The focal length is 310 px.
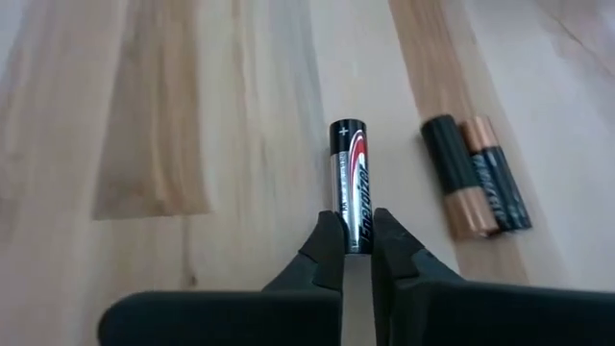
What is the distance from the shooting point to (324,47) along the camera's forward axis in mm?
149

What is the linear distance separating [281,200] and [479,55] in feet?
0.42

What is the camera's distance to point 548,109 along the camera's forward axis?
14.9 cm

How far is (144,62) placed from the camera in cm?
13.5

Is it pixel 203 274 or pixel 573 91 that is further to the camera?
pixel 573 91

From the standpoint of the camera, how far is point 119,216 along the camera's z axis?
109 mm

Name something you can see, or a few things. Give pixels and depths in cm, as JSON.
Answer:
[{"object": "silver-and-black battery", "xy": [351, 183], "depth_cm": 10.7}]

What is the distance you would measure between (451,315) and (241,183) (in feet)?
0.30

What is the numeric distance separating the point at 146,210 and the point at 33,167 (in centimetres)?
4.6

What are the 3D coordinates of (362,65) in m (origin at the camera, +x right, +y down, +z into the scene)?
(0.024, -0.052, 0.147)

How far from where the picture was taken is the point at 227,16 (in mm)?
151

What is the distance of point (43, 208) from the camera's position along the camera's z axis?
10.7 centimetres

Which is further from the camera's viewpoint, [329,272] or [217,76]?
[217,76]

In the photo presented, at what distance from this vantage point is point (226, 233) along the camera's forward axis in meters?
0.11

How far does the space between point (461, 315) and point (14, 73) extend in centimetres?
17.7

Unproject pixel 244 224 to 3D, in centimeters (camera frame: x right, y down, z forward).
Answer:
(-2.5, 1.8, 11.2)

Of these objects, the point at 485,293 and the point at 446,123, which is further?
the point at 446,123

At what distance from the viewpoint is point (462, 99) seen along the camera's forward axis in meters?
0.14
